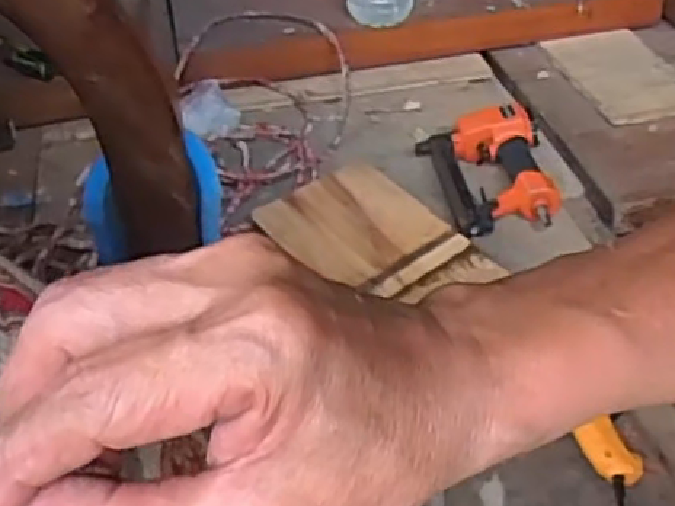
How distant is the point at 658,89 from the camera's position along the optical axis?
4.222 ft

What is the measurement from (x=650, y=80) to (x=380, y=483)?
1206 millimetres

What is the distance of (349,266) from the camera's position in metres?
1.013

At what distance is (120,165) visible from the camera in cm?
49.7

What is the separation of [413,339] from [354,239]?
2.608ft

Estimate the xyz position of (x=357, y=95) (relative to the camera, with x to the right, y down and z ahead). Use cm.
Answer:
(3.1, -24.3, 136.5)

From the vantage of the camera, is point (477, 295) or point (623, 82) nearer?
point (477, 295)

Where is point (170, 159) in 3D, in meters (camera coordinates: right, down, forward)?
(-0.090, -0.052, 0.499)

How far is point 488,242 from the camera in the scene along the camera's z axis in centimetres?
104.8

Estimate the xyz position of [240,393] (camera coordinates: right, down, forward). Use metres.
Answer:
(-0.022, 0.032, 0.216)

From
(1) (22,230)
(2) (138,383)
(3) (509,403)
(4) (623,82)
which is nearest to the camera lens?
(2) (138,383)

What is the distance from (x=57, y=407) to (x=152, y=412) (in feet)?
0.069

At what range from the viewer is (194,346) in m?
0.215

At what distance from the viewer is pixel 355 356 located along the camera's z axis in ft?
0.764

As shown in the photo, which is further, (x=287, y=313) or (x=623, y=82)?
(x=623, y=82)

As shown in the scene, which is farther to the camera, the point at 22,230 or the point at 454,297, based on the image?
the point at 22,230

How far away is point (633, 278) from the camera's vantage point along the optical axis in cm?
28.2

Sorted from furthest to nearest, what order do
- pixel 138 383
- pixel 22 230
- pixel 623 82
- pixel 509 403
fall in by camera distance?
pixel 623 82 → pixel 22 230 → pixel 509 403 → pixel 138 383

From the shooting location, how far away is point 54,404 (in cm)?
21.6

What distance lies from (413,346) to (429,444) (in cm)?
2.7

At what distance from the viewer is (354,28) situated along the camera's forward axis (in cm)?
137.0

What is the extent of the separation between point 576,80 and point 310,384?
3.998ft

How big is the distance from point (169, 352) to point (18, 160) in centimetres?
115.0
